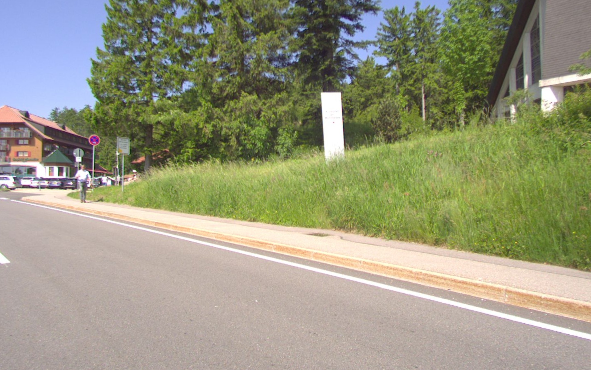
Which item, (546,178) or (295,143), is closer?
(546,178)

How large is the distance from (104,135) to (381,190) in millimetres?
24243

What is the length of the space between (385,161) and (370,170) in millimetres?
620

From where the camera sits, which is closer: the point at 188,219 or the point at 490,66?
the point at 188,219

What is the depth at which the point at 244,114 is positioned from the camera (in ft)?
78.6

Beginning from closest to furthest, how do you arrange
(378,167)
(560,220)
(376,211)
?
(560,220) < (376,211) < (378,167)

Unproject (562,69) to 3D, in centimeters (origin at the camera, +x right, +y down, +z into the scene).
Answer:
(1425, -598, 2206)

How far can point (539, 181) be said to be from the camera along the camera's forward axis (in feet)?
25.0

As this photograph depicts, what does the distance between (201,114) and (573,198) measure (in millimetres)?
21379

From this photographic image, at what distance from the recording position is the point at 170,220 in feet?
37.3

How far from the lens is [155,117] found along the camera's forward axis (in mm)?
26176

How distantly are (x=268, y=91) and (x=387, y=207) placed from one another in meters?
18.7

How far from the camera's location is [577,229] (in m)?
6.44

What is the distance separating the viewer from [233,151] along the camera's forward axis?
24.5m

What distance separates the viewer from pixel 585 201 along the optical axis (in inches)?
272

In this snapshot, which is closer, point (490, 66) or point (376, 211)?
point (376, 211)

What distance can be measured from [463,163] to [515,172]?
1.41m

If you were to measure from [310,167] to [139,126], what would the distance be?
19.2 m

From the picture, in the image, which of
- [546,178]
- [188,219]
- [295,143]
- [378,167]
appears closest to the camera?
[546,178]

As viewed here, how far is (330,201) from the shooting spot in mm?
10738

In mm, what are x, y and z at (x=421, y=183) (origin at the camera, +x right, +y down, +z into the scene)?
(2760, -46, 9135)

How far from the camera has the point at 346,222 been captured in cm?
978

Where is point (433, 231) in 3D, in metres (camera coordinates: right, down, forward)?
(2.65, 0.86, 8.03)
